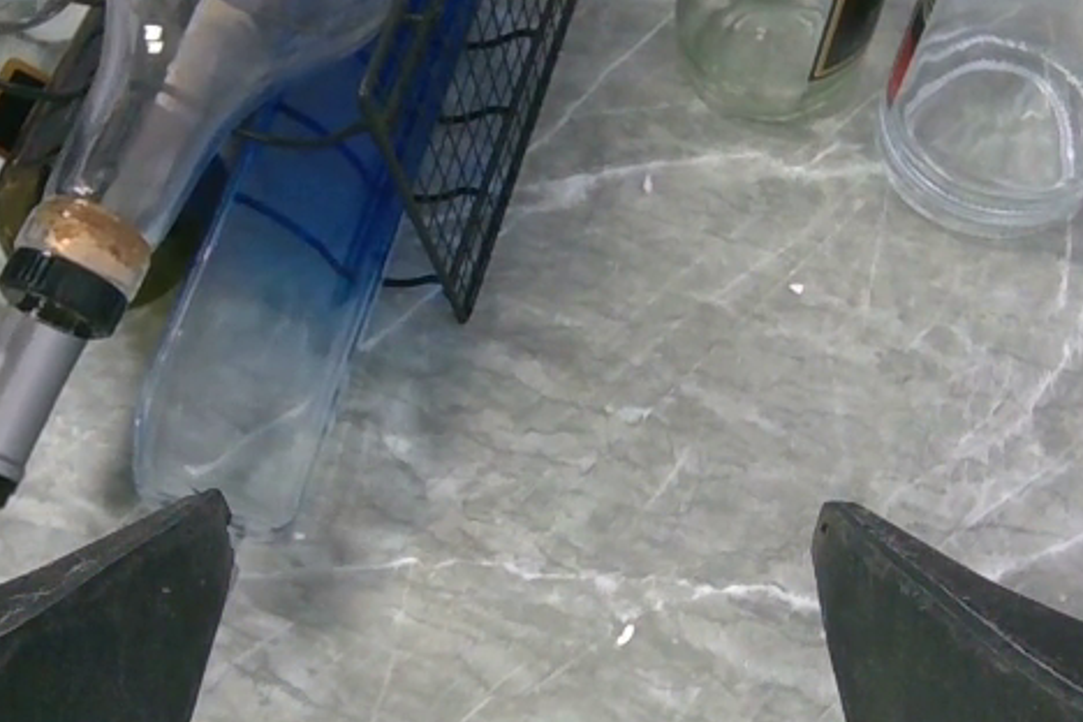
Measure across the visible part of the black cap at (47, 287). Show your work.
Real size ≈ 2.9 cm
Edges: (5, 266), (118, 323)
Size in the image = √((118 - 5)² + (323 - 266)²) = 127 px
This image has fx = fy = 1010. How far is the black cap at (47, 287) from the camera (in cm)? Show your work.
Depth = focal length × real size / size in the image = 1010 × 2.9 / 127 = 23.1 cm
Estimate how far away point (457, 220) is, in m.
0.415
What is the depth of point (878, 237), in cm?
41.0
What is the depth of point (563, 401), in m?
0.396
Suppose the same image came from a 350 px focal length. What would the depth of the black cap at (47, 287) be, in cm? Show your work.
Depth = focal length × real size / size in the image = 350 × 2.9 / 127 = 8.0 cm
